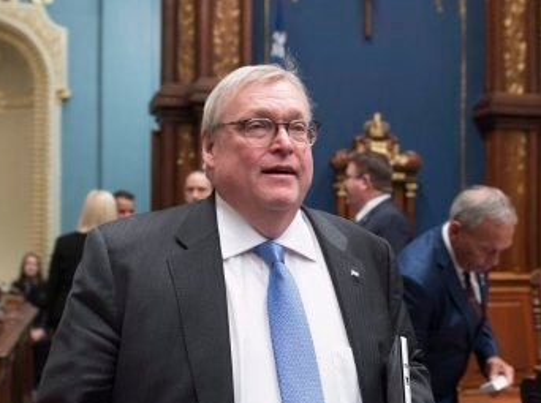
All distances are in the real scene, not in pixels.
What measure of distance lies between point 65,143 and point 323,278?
7.71 metres

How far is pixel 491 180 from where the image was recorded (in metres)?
5.23

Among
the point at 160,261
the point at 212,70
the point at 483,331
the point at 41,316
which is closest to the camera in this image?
the point at 160,261

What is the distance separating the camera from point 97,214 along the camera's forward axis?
4524mm

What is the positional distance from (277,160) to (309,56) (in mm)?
3674

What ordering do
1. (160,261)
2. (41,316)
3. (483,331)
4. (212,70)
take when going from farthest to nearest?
(41,316)
(212,70)
(483,331)
(160,261)

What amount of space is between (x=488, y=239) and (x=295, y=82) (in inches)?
50.6

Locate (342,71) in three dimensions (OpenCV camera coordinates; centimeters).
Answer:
(39, -70, 515)

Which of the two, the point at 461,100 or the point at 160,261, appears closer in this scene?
the point at 160,261

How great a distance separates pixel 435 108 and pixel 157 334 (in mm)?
4053

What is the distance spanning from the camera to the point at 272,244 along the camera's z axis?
157 cm

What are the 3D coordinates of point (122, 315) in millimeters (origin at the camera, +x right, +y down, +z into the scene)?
(-226, 176, 1479)

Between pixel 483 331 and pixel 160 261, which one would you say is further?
pixel 483 331

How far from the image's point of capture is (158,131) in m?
5.57

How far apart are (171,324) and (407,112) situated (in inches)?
155

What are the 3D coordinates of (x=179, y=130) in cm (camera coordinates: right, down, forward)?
(-47, -36, 501)

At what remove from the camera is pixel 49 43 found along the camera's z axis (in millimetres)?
8995

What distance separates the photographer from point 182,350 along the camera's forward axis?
1447 millimetres

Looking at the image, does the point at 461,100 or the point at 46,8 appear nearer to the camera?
the point at 461,100

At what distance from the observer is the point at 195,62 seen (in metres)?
5.08

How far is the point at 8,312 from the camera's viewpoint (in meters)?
6.03

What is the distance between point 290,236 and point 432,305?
127cm

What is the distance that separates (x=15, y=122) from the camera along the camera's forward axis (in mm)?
9590
